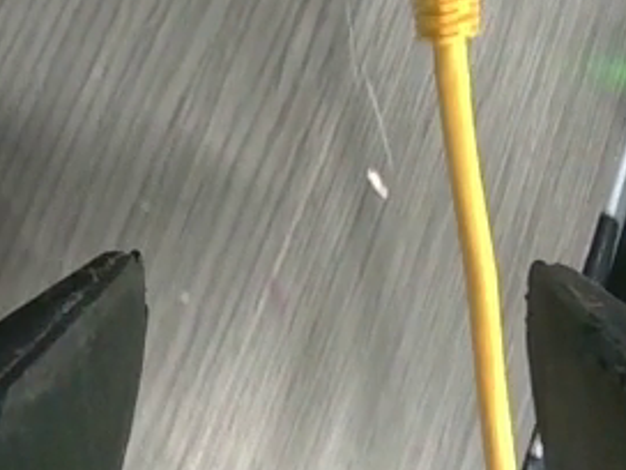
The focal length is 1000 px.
For pixel <141, 187> versus pixel <617, 173>, closer to the camera is pixel <141, 187>.
In this photo, of pixel <51, 305> and pixel <79, 35>, the one closer to the camera is pixel <51, 305>.
Straight-line distance, pixel <141, 187> to pixel <79, 35>: 0.03 metres.
Ranking pixel <327, 436> and pixel <159, 420> by depth, the farther comes out as pixel <327, 436>.
Pixel <373, 328> appears at a camera distance of 0.22 metres.
The segment joining pixel <373, 328> and pixel <51, 305> has a length of 0.11 metres.
